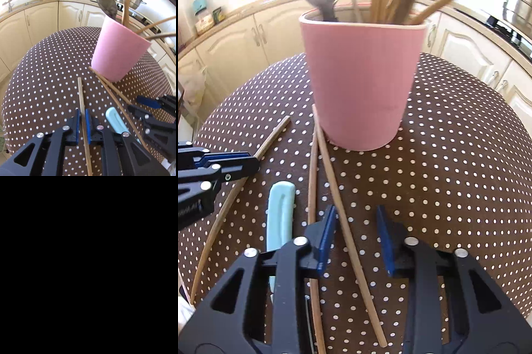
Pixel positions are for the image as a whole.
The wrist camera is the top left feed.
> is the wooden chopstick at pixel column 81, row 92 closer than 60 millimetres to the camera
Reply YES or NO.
NO
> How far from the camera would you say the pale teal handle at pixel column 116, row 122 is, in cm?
It's roughly 13.0 centimetres from the lens.
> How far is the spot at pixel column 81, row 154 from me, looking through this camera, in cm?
The spot at pixel column 81, row 154 sits about 9.9 centimetres away.
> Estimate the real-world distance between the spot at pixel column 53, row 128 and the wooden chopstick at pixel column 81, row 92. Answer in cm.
They're about 7.5 centimetres apart.
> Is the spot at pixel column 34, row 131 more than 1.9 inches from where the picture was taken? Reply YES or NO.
YES
